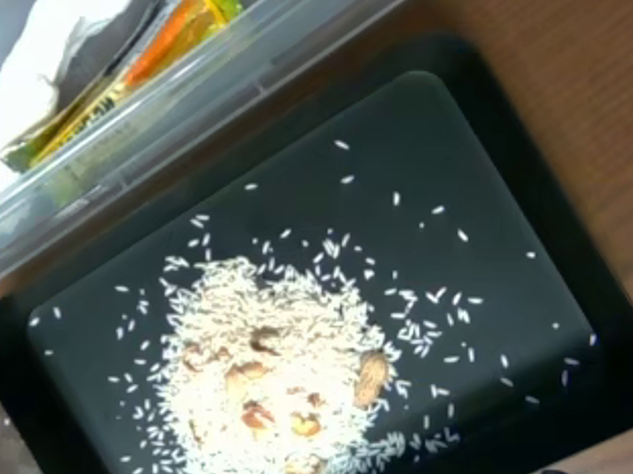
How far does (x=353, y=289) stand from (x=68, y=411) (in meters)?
0.17

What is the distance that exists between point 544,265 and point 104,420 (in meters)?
0.23

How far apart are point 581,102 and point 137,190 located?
20.7 centimetres

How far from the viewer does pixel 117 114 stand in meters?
0.23

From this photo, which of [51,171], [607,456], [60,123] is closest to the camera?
[51,171]

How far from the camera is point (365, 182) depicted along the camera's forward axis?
326mm

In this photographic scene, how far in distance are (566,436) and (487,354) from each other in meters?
0.05

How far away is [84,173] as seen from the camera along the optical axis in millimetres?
306

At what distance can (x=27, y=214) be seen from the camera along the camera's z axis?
0.29 meters

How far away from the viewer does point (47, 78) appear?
0.30 meters

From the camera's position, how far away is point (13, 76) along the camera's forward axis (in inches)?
11.99

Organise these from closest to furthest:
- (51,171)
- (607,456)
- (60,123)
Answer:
(51,171)
(60,123)
(607,456)

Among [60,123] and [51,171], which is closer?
[51,171]

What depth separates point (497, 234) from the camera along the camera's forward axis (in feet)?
1.07

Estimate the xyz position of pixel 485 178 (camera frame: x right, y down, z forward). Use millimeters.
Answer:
(75, -26, 324)

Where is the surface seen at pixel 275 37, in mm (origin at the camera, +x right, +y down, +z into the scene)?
(-19, -86, 294)

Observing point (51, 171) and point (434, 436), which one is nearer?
point (51, 171)

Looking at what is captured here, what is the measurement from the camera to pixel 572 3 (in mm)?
317

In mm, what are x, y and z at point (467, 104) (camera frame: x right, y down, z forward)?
(65, -59, 320)

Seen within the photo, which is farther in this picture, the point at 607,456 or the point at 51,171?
the point at 607,456

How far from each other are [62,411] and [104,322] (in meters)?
0.06

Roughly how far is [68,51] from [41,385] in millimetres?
176

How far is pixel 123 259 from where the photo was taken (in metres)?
0.33
